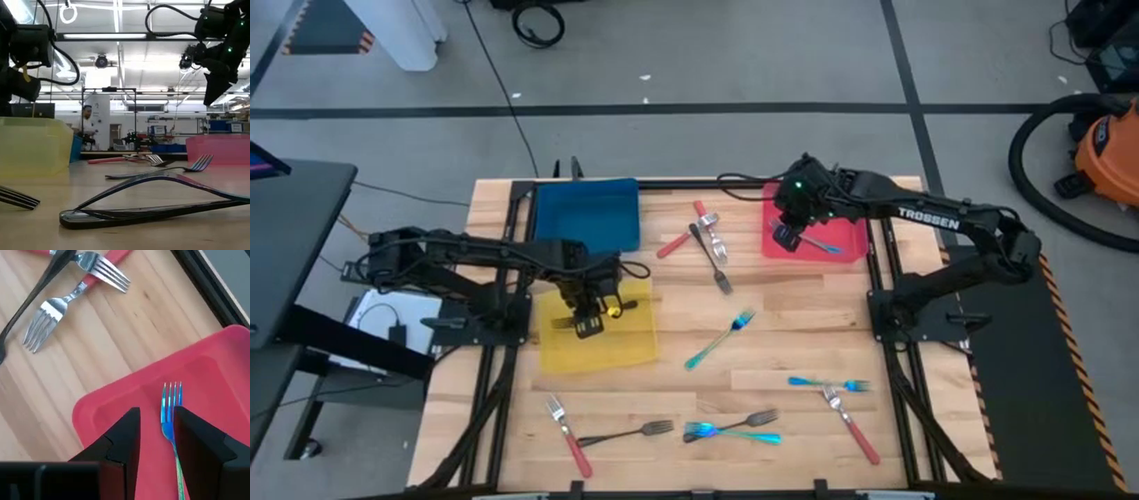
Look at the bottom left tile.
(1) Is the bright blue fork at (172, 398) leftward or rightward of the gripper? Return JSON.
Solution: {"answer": "right"}
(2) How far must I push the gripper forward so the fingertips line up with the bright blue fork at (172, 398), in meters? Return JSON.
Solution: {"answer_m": 0.140}
